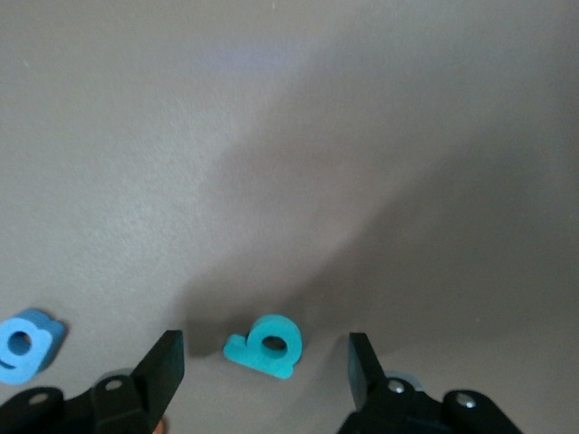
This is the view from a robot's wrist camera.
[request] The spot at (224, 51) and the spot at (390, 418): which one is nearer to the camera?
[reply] The closer one is the spot at (390, 418).
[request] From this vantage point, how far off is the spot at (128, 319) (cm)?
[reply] 15.8 cm.
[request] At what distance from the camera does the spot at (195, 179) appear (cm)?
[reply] It's roughly 14.9 cm from the lens.
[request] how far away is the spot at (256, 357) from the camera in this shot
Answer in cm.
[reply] 15.0 cm or so.
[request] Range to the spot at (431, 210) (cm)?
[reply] About 14.8 cm.
